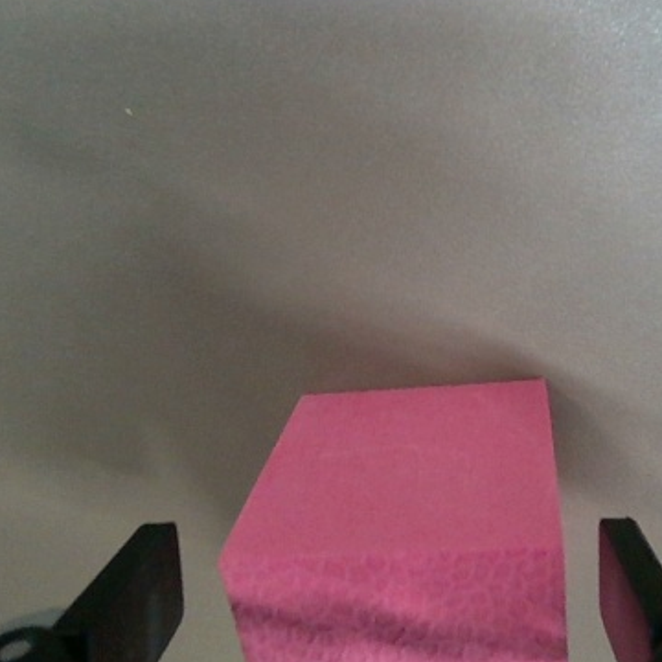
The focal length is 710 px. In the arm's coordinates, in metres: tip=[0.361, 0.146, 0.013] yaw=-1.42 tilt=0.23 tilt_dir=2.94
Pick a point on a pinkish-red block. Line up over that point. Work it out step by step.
Pinkish-red block: pixel (394, 559)
Where the gripper would land: (391, 532)
Error right in the image ≈ 0.006 m
Error up in the image ≈ 0.026 m (measured parallel to the ground, though from here the point appears below the landing spot)
Image right, in the arm's axes = (cos(yaw), sin(yaw)) = (cos(-1.42), sin(-1.42)) = (0.150, -0.989)
Image up, in the arm's axes = (-sin(yaw), cos(yaw)) = (0.989, 0.150)
Move = error right × image right + error up × image up = 0.006 × (0.150, -0.989) + 0.026 × (0.989, 0.150) = (0.027, -0.002) m
Target = tip + move = (0.361, 0.146) + (0.027, -0.002) = (0.388, 0.144) m
Length of the move = √(0.027² + (-0.002)²) = 0.027 m
Already lined up (within 0.02 m)? 0.027 ≥ 0.02, so no
